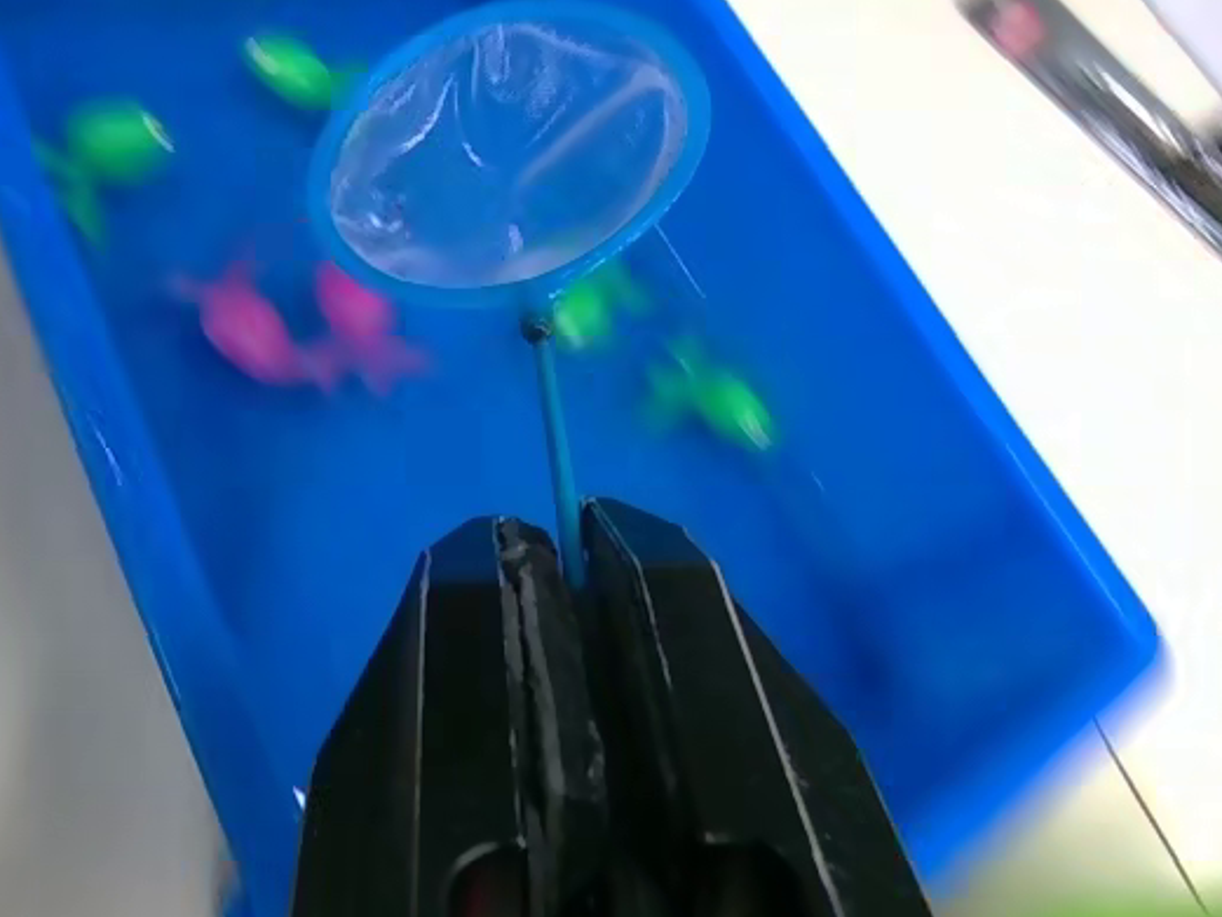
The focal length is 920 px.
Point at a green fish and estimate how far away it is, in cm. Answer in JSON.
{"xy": [693, 388], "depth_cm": 26.6}
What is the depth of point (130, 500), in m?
0.144
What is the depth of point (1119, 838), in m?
0.268
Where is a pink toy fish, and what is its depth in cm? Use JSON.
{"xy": [364, 343], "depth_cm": 22.4}
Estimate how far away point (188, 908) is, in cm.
17.4
